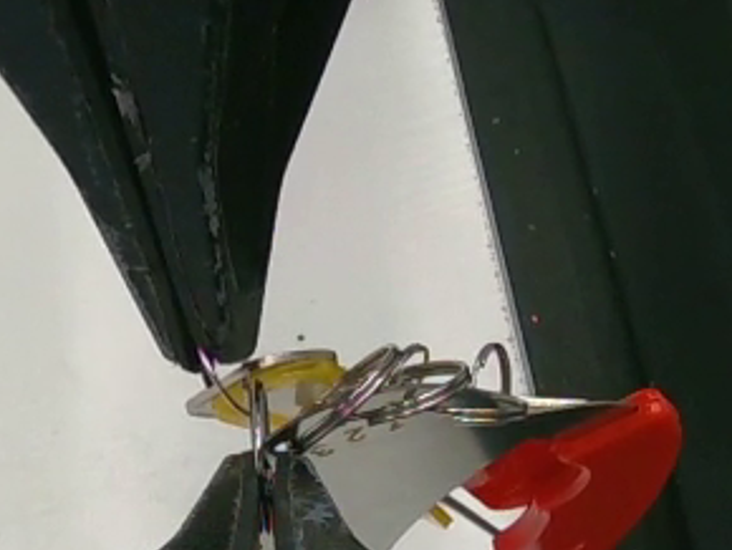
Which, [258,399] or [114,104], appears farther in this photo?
[258,399]

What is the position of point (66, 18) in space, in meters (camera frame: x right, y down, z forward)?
(-0.034, -0.029, 0.111)

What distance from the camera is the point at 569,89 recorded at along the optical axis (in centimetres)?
37.8

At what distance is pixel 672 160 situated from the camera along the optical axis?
1.151 feet

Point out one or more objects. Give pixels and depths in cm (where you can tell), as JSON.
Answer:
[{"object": "yellow-headed key", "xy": [289, 372], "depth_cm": 16.3}, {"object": "keyring", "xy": [374, 397]}]

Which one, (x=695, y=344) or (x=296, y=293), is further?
(x=296, y=293)

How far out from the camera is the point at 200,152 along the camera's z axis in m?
0.123

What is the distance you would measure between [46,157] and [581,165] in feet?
0.826

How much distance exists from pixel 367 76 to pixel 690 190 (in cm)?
14.1

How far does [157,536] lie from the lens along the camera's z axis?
0.366m

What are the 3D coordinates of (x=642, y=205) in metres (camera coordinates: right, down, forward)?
(0.093, -0.023, 0.349)

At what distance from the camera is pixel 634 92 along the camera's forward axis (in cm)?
36.7

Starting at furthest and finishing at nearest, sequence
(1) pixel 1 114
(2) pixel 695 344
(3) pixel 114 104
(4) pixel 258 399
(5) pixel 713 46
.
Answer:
(1) pixel 1 114, (5) pixel 713 46, (2) pixel 695 344, (4) pixel 258 399, (3) pixel 114 104

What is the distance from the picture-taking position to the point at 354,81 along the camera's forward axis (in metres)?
0.418

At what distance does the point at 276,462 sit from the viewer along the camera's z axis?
139 mm

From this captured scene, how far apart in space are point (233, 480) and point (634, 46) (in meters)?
0.291

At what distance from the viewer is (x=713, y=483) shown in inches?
11.99

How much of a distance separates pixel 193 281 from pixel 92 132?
2.7 centimetres
